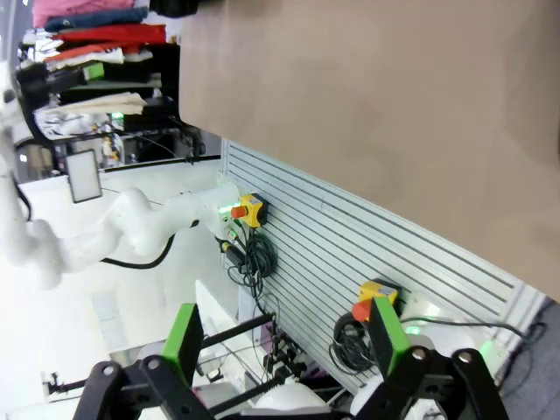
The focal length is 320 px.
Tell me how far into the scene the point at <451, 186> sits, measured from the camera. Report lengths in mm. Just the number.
371
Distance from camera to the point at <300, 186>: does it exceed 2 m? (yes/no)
no
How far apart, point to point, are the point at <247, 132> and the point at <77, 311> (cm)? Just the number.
111.6
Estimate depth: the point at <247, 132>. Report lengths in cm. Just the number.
72.2
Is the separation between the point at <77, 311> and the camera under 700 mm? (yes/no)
no
